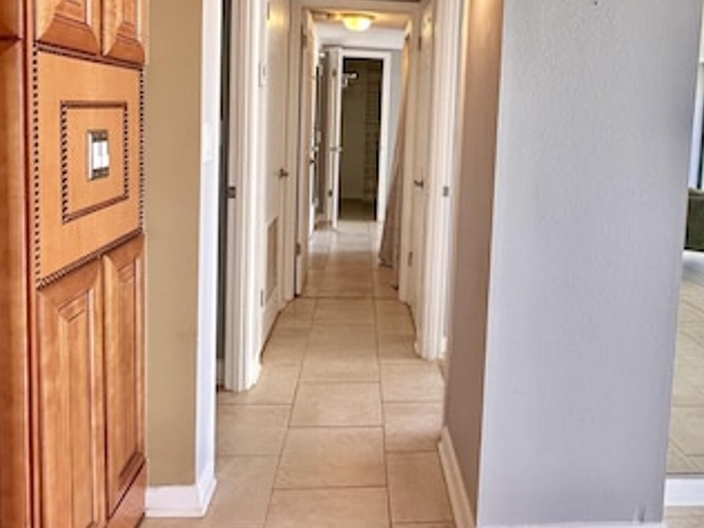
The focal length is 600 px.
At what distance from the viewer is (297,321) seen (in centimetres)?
390

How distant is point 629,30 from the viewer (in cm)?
153

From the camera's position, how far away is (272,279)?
12.3ft

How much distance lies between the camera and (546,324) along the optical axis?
68.6 inches

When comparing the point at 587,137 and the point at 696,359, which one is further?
the point at 696,359

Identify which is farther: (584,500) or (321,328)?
(321,328)

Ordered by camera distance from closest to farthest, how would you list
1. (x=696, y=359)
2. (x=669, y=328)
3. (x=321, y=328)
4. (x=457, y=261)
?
1. (x=669, y=328)
2. (x=457, y=261)
3. (x=696, y=359)
4. (x=321, y=328)

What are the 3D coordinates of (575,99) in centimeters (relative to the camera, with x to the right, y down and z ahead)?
(63, -47, 158)

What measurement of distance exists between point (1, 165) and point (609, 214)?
1.49 meters

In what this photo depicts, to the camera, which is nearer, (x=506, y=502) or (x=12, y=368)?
(x=12, y=368)

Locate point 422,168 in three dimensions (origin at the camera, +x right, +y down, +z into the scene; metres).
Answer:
(0.44, -0.60, 3.60)

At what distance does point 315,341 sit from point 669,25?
2572 mm

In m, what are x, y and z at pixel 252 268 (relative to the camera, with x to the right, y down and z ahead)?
(-0.44, -0.01, 2.91)

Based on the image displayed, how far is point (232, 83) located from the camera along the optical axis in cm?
262

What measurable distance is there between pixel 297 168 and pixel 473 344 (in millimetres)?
2550

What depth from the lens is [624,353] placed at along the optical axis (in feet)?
5.77

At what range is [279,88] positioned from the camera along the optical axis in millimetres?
3585

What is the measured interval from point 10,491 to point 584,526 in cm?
151

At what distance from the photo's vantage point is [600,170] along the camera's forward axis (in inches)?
64.2

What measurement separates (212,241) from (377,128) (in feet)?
22.0

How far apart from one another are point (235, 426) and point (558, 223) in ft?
5.37

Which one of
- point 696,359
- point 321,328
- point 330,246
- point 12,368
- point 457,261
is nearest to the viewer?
point 12,368

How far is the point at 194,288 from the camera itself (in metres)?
1.99
